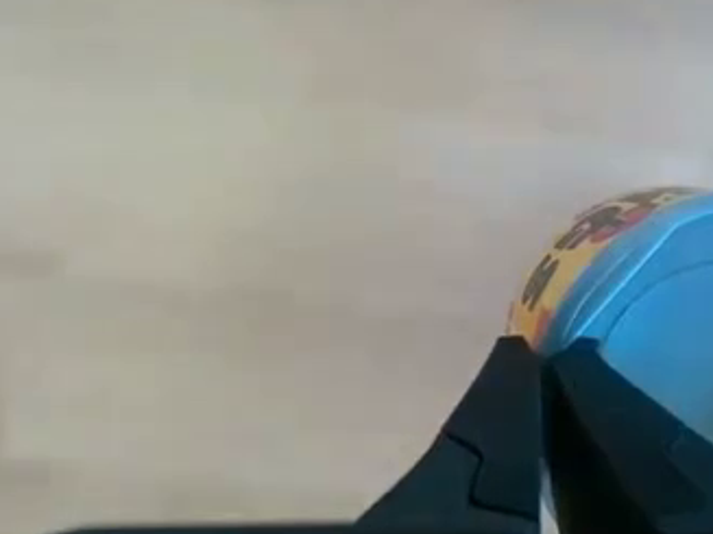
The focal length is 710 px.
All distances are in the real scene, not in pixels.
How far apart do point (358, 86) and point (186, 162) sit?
4.4cm

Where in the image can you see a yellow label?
[591, 251]

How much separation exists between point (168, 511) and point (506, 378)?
0.423 ft

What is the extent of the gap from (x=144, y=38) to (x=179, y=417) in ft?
0.297

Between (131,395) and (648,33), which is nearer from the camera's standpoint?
(648,33)

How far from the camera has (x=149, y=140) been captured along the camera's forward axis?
174mm

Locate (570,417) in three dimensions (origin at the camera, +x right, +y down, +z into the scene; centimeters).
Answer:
(2.5, 1.8, 8.0)

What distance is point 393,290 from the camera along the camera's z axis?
0.572 ft

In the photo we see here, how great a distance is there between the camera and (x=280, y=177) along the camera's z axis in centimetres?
17.2

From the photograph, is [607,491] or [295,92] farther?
[295,92]

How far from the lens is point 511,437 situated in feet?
0.232

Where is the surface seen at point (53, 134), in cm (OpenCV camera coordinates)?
(-6.9, -3.1, 17.5)

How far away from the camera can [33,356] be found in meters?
0.184

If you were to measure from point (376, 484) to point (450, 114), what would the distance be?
9.5 centimetres

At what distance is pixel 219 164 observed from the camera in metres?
0.173

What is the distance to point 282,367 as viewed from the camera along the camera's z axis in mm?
179

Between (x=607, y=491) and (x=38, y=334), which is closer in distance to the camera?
(x=607, y=491)

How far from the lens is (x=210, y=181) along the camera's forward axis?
174mm
